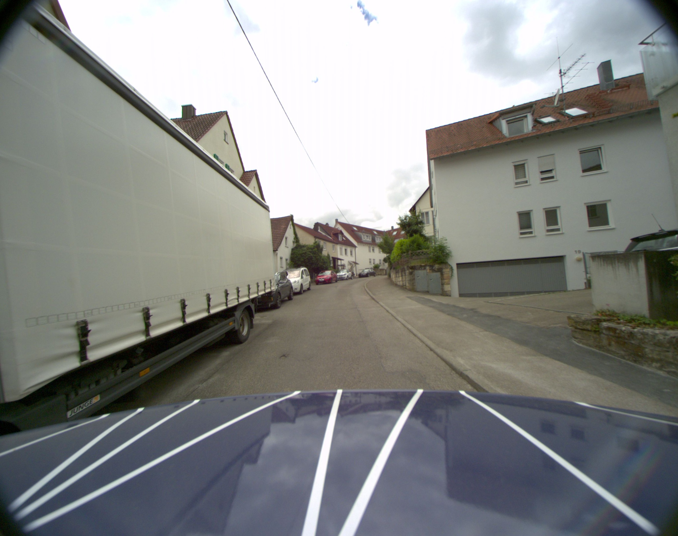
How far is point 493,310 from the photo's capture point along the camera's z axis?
24.3ft

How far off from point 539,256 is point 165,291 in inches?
612

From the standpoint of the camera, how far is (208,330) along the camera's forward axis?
4.04m

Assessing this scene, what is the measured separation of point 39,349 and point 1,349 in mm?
189

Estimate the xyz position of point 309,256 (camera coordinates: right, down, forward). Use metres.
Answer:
(-3.65, -1.66, 28.12)

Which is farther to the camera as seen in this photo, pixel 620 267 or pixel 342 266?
pixel 342 266

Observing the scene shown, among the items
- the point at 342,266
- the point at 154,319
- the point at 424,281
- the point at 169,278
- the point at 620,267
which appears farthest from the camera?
the point at 342,266

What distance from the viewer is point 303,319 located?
7.95 metres

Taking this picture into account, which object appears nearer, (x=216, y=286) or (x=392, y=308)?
(x=216, y=286)

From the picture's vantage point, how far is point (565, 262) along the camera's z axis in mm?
12030

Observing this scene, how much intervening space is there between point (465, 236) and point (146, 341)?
1454 cm

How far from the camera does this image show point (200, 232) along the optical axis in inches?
143

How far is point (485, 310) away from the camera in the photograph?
7470mm

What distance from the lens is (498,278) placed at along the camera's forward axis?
1305 centimetres

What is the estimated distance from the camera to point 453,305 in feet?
30.0

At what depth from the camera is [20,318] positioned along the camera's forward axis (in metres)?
1.52

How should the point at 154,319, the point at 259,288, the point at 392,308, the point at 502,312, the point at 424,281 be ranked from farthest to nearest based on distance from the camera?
the point at 424,281, the point at 392,308, the point at 502,312, the point at 259,288, the point at 154,319

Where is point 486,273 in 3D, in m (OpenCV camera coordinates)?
(8.15, 0.16, 13.28)

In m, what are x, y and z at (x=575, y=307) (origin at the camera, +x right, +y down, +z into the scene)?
(6.17, 0.97, 6.26)

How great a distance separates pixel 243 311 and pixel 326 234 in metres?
37.9

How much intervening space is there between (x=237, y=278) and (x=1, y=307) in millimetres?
3396

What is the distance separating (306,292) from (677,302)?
15389mm

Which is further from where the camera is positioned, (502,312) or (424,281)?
(424,281)
